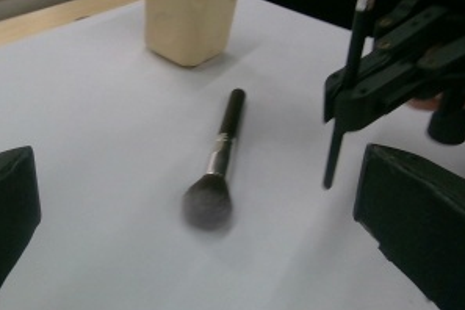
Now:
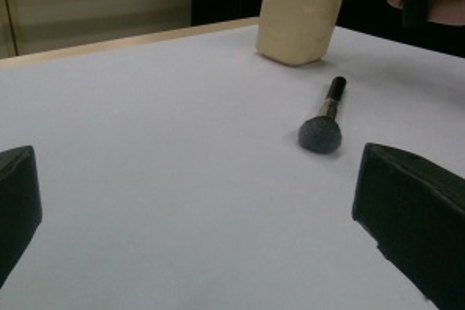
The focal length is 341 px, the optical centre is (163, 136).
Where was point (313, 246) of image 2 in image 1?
out of view
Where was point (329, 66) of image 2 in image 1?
[230, 61]
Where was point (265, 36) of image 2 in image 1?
[153, 31]
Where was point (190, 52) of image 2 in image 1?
[63, 54]
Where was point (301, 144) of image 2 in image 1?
[185, 219]
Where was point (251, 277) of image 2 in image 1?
out of view
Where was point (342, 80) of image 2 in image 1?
[240, 94]
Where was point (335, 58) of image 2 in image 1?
[238, 46]
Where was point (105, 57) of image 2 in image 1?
out of view
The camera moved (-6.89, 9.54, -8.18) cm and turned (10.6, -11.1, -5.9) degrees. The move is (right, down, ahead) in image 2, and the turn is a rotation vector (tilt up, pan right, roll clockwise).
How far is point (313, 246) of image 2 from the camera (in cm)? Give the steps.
In image 1: out of view, so can't triangulate
Depth by eye ≈ 20.7 cm
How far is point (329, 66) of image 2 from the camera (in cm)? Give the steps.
In image 1: (230, 61)
Lens distortion: small
With the camera's turn undone = (230, 61) rotated by (-10.6, 11.1, 5.9) degrees = (305, 134)
Shift in y = 134 − 66 = 68 px
Pixels from centre = 134 − 136 = -2 px
Depth = (focal length × move down − pixels from centre × move ahead) ÷ shift = (341 × 9.54 − (-2) × (-8.18)) ÷ 68 = (3253.14 − 16.36) ÷ 68 = 3236.78 ÷ 68 = 47.6 cm
